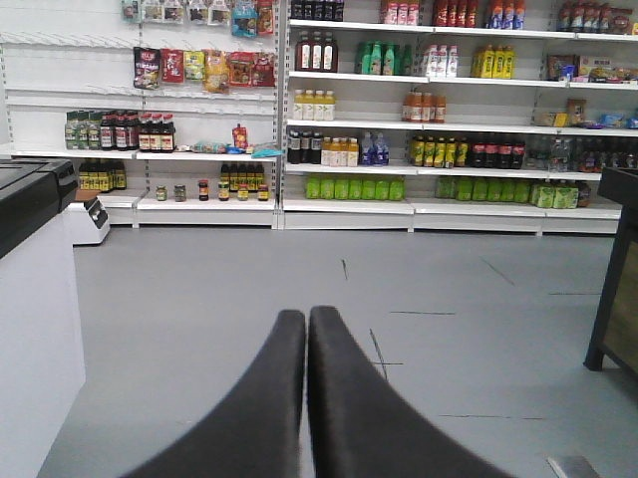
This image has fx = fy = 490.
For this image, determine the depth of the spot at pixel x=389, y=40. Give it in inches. 129.1 inches
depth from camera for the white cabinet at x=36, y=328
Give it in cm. 84.4 centimetres
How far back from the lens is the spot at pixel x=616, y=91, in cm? 348.6 centimetres
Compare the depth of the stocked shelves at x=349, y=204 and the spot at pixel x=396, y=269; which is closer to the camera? the spot at pixel x=396, y=269
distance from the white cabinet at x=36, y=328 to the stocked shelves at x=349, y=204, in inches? 102.1 inches
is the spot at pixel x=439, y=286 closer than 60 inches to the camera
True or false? false
